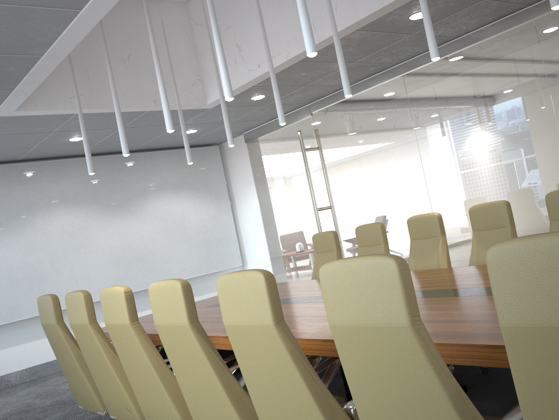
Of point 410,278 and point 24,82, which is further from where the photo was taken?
point 24,82

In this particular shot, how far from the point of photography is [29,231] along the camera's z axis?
31.6 ft

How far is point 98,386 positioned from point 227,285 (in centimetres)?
264

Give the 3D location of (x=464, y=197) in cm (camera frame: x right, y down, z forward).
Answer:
(248, -17, 789)

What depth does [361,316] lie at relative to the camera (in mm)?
2267

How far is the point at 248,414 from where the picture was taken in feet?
11.2

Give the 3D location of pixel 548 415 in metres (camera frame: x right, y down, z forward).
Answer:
(0.82, 0.63, 1.81)

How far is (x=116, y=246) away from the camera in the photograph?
10.5 metres

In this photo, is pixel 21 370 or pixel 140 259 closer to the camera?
pixel 21 370

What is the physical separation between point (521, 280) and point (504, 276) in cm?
6

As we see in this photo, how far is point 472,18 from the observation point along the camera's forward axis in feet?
22.5

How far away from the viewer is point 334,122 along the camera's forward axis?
9588 mm

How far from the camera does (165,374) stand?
403 cm

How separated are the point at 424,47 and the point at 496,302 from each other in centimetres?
654

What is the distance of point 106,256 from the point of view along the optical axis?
10.4 m

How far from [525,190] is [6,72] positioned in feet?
19.3

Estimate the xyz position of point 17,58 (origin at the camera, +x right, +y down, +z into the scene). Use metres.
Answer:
(-2.31, -1.34, 5.27)

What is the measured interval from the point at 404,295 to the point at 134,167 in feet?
30.8

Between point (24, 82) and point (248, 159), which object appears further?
point (248, 159)

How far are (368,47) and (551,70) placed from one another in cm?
212

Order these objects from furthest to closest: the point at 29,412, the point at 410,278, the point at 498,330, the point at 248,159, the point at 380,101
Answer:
the point at 248,159 > the point at 380,101 > the point at 29,412 > the point at 498,330 > the point at 410,278

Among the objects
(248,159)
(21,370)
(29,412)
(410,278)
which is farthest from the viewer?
(248,159)

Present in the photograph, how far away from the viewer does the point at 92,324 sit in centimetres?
462
